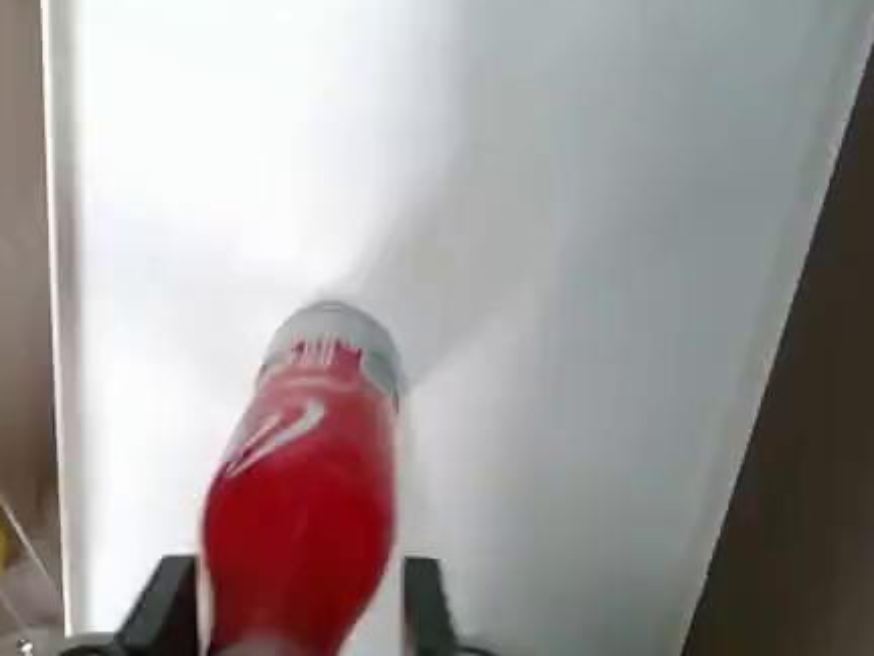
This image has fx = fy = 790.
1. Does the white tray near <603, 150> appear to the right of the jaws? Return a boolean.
True
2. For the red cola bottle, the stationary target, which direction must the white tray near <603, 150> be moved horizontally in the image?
left
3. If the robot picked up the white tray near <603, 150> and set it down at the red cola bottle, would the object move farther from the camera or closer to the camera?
closer
